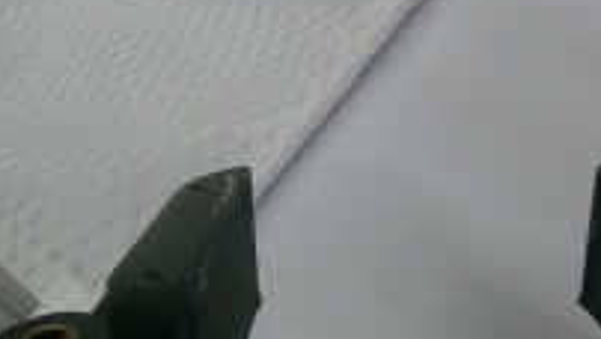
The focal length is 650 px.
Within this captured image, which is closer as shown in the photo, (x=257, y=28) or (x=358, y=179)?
(x=358, y=179)

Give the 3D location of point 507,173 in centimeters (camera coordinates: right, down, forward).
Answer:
(5.0, 0.1, 15.2)

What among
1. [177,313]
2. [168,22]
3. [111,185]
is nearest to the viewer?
[177,313]

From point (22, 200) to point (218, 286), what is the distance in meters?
0.13

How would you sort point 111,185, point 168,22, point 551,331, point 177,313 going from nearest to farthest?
point 177,313
point 551,331
point 111,185
point 168,22

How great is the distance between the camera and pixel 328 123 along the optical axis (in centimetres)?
17.8

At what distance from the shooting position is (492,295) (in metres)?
0.14

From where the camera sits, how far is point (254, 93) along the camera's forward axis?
0.19 meters

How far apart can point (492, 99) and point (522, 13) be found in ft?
0.10

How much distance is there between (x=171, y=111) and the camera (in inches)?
7.80

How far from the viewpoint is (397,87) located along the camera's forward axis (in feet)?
0.58

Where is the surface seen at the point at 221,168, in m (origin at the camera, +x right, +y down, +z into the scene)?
(-0.021, 0.000, 0.180)

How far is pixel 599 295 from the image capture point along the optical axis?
90mm

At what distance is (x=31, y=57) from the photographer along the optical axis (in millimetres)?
234

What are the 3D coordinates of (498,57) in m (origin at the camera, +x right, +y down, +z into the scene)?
(0.054, -0.031, 0.173)

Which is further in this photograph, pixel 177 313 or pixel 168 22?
pixel 168 22

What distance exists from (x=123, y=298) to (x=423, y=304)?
8.5cm

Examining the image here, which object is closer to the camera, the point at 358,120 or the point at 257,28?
the point at 358,120

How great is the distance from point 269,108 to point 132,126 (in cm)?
4.3

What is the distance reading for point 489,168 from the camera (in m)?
0.15

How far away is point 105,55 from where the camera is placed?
0.729ft

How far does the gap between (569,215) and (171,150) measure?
0.360ft
